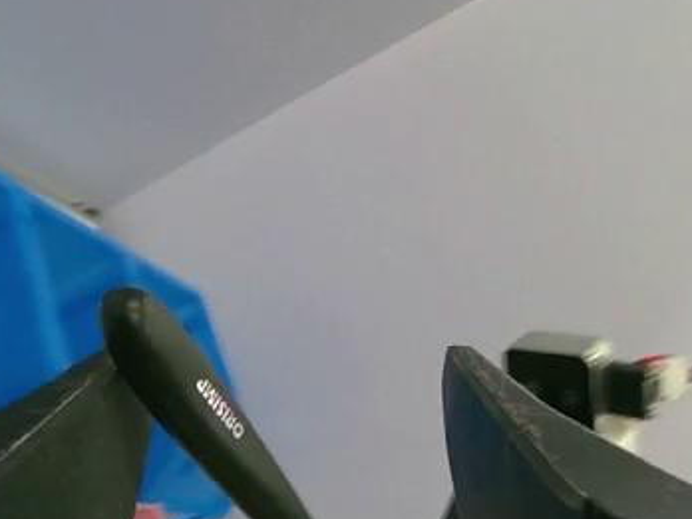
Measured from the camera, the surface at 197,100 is 90.5cm away.
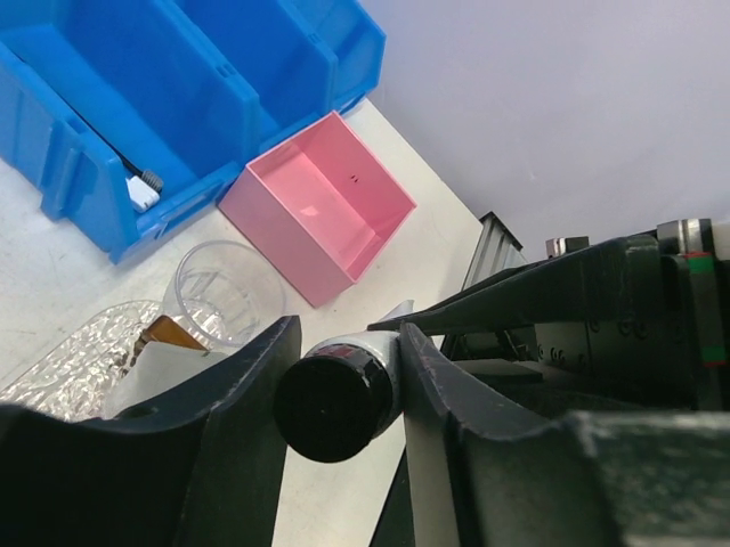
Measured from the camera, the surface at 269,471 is 10.8cm away.
